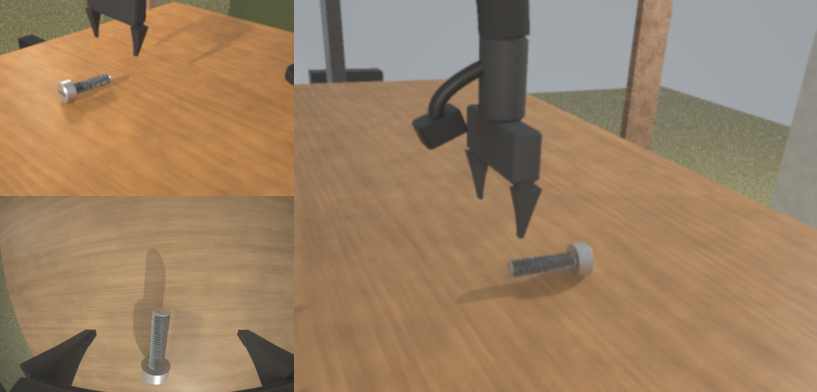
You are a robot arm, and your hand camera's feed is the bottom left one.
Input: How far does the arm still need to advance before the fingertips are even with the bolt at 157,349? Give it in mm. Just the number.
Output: 54
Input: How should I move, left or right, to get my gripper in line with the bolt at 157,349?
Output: left
